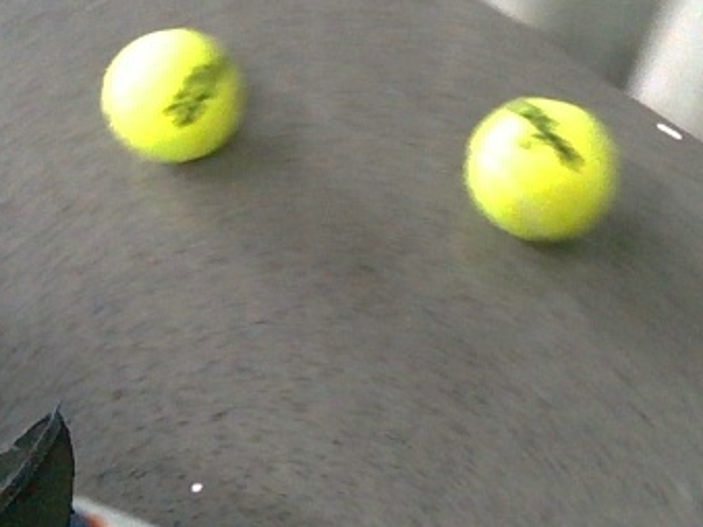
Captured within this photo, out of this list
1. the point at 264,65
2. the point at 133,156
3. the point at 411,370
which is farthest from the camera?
the point at 264,65

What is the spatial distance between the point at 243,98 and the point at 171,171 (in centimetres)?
6.5

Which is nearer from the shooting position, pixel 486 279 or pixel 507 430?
pixel 507 430

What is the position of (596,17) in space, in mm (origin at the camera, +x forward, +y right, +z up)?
(518, 153, 154)

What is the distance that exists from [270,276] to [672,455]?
7.90 inches

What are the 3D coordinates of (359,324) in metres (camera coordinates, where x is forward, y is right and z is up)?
(0.393, 0.004, -0.029)

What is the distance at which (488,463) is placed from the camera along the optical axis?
356mm

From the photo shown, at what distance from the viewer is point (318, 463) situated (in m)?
0.35

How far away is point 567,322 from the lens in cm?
39.4

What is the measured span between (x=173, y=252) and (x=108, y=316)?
4.6cm

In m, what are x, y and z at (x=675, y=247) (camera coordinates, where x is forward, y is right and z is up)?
(0.417, 0.163, 0.008)

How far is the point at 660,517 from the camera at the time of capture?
0.34m

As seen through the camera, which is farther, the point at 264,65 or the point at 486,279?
the point at 264,65

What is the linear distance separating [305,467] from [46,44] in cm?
31.5

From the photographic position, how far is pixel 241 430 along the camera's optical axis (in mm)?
363

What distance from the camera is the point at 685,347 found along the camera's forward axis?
386 millimetres

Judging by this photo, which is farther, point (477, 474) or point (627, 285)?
point (627, 285)

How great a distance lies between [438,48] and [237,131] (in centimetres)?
13.3

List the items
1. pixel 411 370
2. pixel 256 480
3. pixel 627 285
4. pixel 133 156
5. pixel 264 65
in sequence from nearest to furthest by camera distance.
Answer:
pixel 256 480, pixel 411 370, pixel 627 285, pixel 133 156, pixel 264 65

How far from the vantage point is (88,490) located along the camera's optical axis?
0.35 m

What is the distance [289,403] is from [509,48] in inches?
10.19

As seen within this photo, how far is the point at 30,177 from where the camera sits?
0.44 m

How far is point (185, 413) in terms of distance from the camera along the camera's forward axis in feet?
1.21
